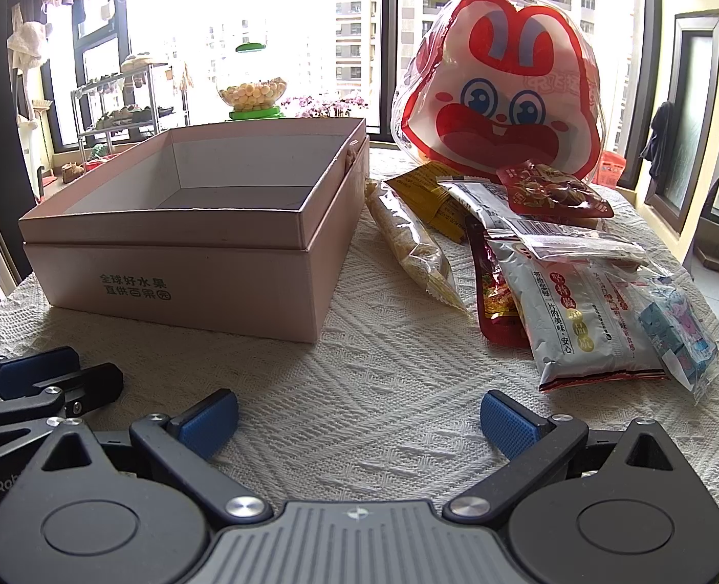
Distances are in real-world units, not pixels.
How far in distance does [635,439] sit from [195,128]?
0.376 metres

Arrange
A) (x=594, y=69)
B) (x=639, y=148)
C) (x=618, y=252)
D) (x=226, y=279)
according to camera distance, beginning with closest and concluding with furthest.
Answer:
(x=226, y=279)
(x=618, y=252)
(x=594, y=69)
(x=639, y=148)

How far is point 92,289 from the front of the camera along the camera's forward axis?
0.597ft

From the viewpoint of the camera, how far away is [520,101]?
30.2cm

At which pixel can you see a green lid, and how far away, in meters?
(250, 47), 0.356 meters

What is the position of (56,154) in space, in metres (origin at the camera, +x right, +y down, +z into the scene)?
(-2.940, -1.374, 2.660)

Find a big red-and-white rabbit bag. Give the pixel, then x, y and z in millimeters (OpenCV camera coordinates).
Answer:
[501,87], at (132, -192, 302)

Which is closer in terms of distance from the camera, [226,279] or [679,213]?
[226,279]

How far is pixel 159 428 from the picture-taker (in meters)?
0.077

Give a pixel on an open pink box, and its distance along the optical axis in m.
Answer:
(174, 276), 0.166 m

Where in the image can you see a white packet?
(594, 312)

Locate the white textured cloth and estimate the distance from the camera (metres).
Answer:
(378, 358), 0.174 metres

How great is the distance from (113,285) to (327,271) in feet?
0.388

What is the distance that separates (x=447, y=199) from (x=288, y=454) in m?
0.214

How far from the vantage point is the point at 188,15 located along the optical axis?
1.833 meters

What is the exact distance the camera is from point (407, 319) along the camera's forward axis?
19.6cm

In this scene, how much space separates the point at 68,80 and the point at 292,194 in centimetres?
367.9

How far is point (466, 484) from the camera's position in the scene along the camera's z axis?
12.2 cm

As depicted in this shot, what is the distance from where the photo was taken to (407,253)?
0.662 ft

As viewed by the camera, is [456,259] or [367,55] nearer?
[456,259]

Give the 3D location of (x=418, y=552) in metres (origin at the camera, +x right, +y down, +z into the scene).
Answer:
(0.009, 0.038, 0.045)

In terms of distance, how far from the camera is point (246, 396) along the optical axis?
0.154m

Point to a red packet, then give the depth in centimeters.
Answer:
(551, 192), 22.5 centimeters
